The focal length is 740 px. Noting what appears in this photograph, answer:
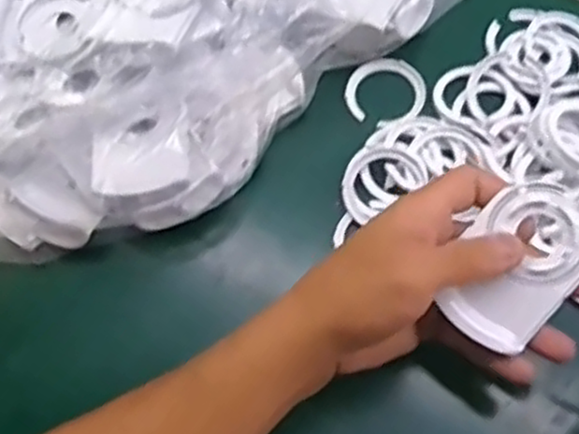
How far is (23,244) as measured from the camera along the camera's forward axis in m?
0.445

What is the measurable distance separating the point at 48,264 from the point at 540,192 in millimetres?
290

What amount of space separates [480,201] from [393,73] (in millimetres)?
150

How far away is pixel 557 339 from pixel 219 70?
23.3cm

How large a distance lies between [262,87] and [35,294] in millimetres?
185

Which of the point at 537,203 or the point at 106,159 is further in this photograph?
the point at 106,159

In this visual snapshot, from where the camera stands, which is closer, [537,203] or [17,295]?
[537,203]

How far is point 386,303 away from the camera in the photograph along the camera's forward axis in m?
0.339

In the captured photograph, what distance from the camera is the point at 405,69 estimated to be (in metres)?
0.490

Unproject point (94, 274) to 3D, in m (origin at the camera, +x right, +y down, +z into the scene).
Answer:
(-0.118, 0.035, 0.454)

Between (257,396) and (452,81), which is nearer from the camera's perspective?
(257,396)

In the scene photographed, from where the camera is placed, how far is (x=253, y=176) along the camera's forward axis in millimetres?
476

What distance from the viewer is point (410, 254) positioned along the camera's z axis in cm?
34.0

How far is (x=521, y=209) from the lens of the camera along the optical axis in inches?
14.24

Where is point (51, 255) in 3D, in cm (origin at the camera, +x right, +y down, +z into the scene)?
(-14.5, 2.4, 45.8)

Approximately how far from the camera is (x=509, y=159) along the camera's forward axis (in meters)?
0.446

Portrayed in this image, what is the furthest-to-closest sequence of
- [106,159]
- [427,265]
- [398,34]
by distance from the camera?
[398,34] > [106,159] > [427,265]

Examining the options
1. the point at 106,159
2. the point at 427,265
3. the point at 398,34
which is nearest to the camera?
the point at 427,265

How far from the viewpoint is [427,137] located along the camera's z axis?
45.4 centimetres

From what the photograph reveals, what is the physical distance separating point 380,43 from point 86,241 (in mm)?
230

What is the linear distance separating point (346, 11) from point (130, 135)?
0.465 feet

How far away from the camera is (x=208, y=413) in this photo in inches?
13.98

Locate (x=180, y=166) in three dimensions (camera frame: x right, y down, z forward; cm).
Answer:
(-6.2, -2.9, 42.5)
